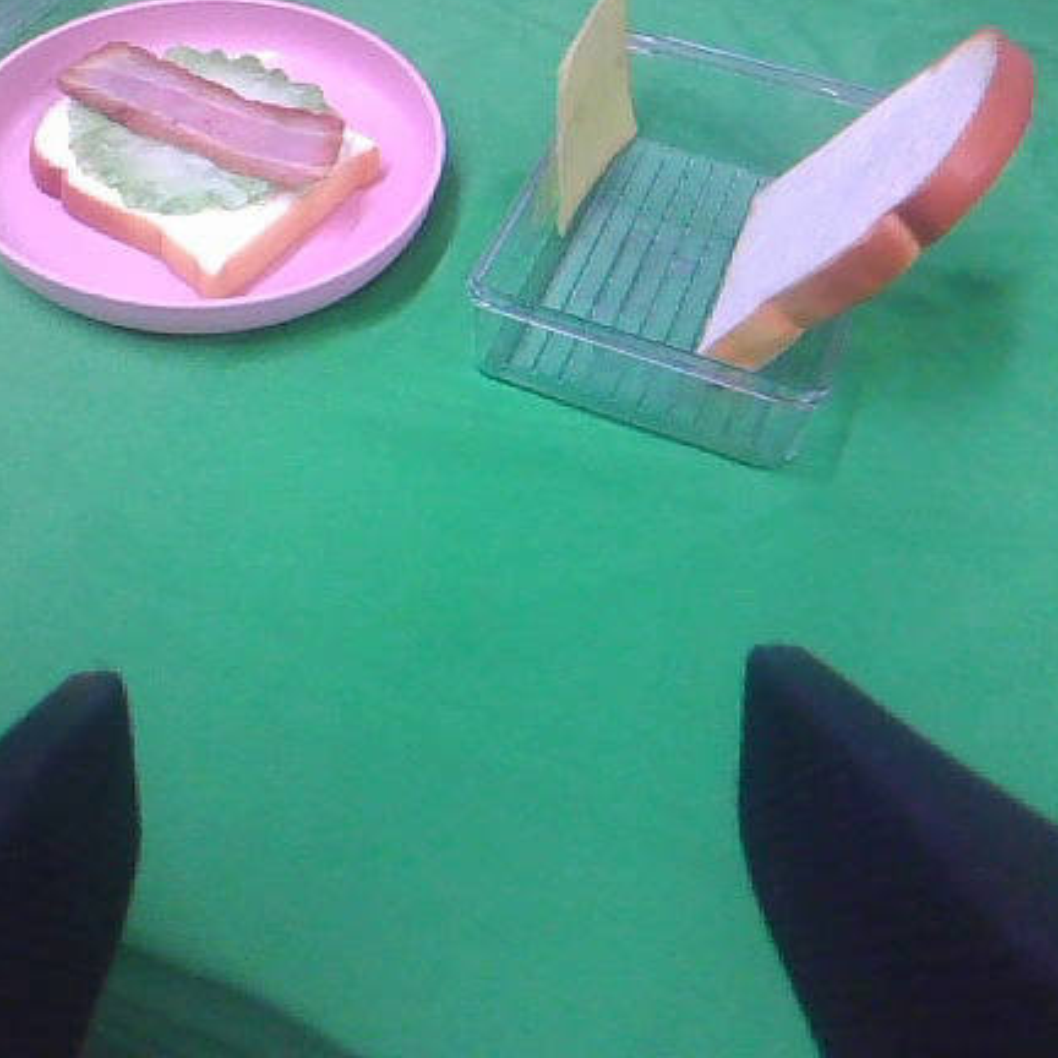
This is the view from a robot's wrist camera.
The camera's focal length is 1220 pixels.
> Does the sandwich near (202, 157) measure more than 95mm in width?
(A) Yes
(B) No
A
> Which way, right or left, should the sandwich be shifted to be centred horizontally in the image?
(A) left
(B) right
B
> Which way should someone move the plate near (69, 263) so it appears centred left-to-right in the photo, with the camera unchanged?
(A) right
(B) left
A
